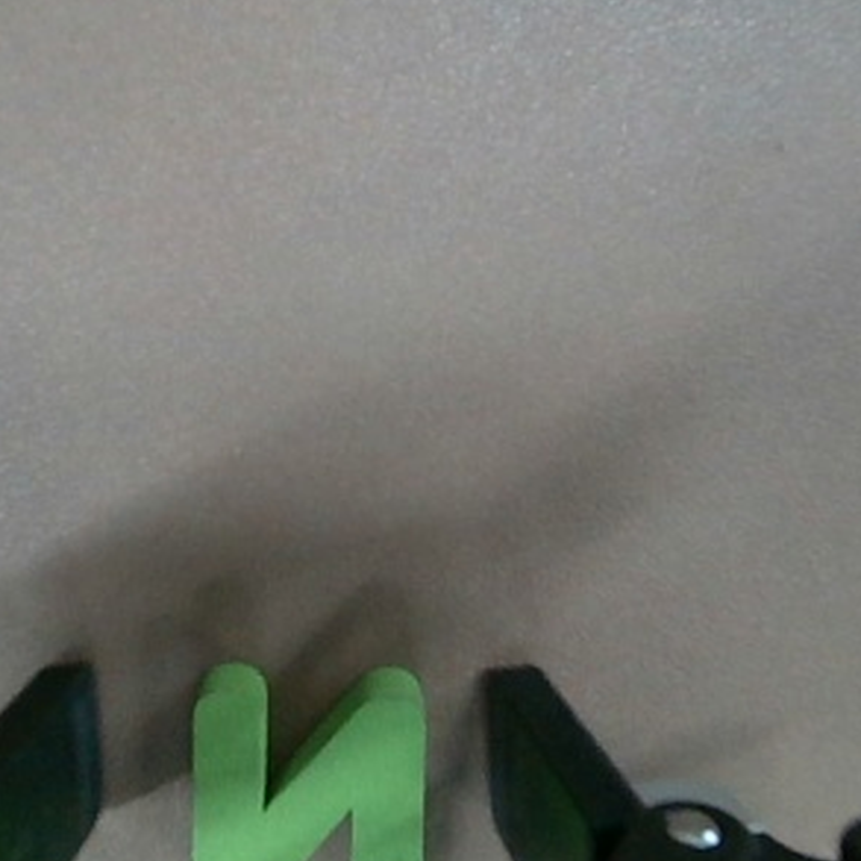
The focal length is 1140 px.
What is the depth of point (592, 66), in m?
0.14
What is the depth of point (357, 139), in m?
0.14
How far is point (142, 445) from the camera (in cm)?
14.9
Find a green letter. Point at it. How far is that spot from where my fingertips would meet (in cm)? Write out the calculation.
Where the fingertips would meet: at (293, 706), depth ≈ 16.4 cm
Green letter: at (357, 771), depth ≈ 14.4 cm
Ahead = object depth − fingertip depth = 14.4 − 16.4 = -2.0 cm
Right of the fingertips ≈ 0.9 cm
Down from the fingertips ≈ 0.1 cm
Total distance = √(ahead² + right² + down²) = √((-2.0)² + 0.9² + 0.1²) = 2.2 cm
